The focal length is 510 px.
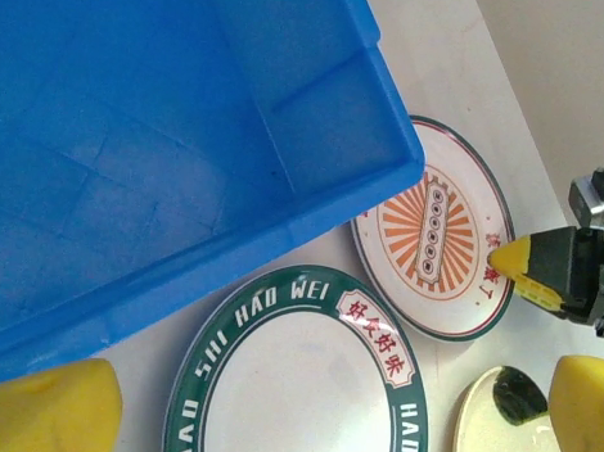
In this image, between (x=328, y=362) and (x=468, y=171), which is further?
(x=468, y=171)

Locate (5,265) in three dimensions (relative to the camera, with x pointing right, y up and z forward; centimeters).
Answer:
(-12.4, -1.6, 21.8)

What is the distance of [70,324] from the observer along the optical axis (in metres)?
0.145

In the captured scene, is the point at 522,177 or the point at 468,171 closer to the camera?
the point at 468,171

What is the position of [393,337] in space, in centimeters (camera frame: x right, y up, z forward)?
(6.1, -7.3, 33.6)

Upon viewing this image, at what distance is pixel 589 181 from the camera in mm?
421

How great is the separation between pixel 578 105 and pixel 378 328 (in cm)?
45.6

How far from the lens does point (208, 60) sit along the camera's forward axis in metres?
0.304

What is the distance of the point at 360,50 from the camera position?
256 millimetres

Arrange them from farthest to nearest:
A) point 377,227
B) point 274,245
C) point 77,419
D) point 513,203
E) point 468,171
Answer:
point 513,203 > point 468,171 > point 377,227 > point 274,245 > point 77,419

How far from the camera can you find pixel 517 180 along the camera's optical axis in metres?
0.530

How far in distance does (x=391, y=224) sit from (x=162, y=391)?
0.204 metres

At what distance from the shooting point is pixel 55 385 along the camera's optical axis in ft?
0.273

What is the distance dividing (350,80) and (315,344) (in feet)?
0.515

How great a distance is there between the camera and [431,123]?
41.1 centimetres

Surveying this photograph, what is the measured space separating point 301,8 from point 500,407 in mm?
344

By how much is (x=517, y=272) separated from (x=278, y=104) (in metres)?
0.238

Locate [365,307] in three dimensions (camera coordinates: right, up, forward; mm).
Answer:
(41, -52, 328)

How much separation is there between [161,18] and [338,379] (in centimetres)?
24.0

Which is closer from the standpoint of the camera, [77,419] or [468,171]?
[77,419]

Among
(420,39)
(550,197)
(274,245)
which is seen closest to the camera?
(274,245)

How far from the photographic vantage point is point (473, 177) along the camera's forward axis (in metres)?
0.443

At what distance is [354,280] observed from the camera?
0.320m
